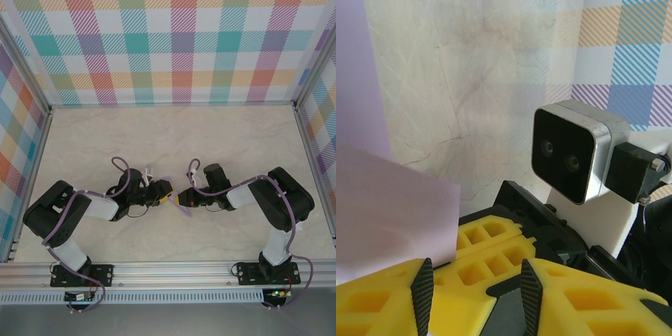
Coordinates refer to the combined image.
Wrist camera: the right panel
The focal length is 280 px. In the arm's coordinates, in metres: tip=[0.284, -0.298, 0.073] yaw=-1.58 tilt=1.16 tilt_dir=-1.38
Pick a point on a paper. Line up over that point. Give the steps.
Paper: pixel (338, 210)
Where the gripper would land: (364, 241)
Offset right in the image ≈ -0.008 m
Offset up in the image ≈ 0.017 m
Image right, in the arm's axes = (cos(yaw), sin(yaw)) = (cos(-1.58), sin(-1.58)) = (-0.009, -1.000)
Image up, in the arm's axes = (-sin(yaw), cos(yaw)) = (1.000, -0.009)
Move = offset right × image right + offset up × image up = -0.008 × (-0.009, -1.000) + 0.017 × (1.000, -0.009) = (0.017, 0.008) m
New position = tip + move = (0.284, -0.298) + (0.017, 0.008) = (0.301, -0.290) m
Distance to move = √(0.017² + 0.008²) = 0.019 m
Lined up before moving (within 0.02 m)? 0.019 < 0.02, so yes
